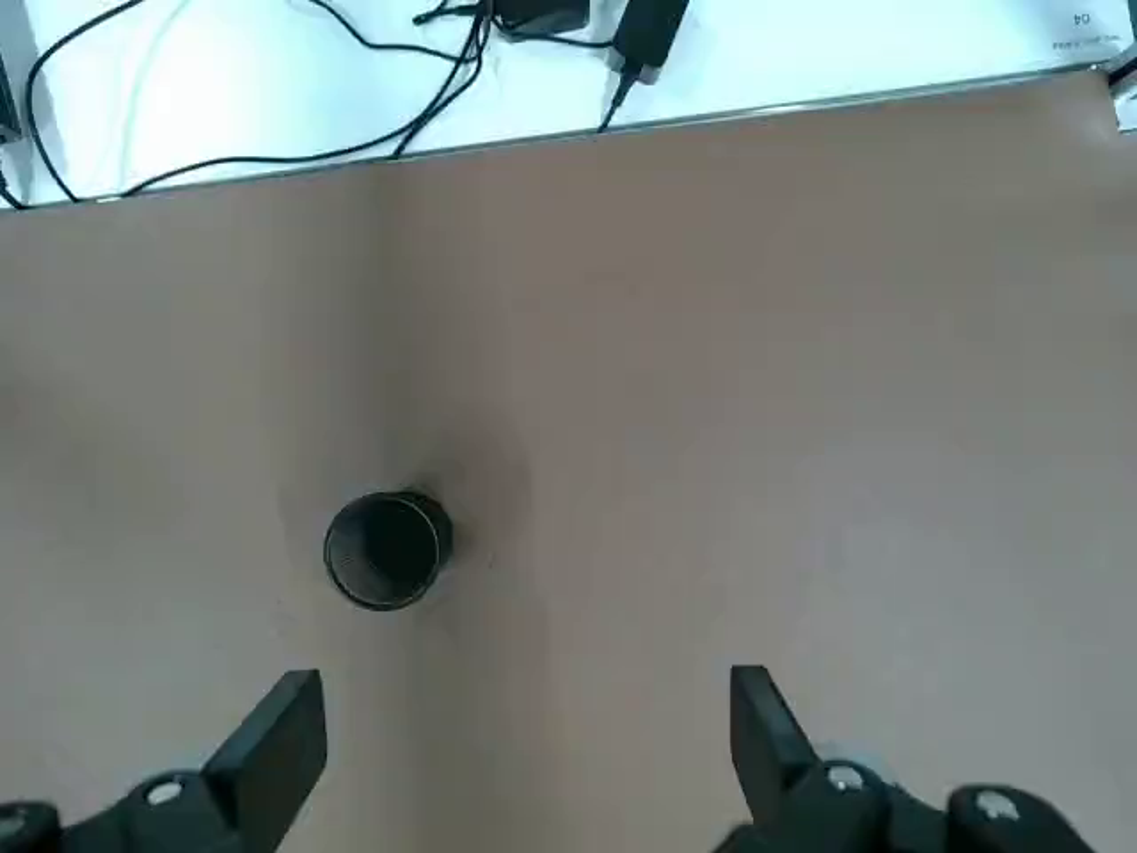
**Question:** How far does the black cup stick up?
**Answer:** 0.088 m

